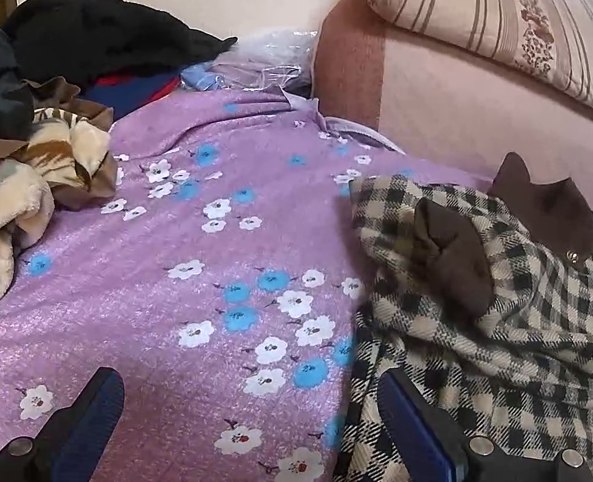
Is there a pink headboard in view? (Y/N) Y
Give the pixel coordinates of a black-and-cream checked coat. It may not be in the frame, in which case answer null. column 515, row 351
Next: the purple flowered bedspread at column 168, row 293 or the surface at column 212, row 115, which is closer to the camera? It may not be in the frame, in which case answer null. The purple flowered bedspread at column 168, row 293
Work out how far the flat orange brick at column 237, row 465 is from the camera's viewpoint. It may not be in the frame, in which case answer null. null
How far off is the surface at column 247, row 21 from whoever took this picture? 0.671 m
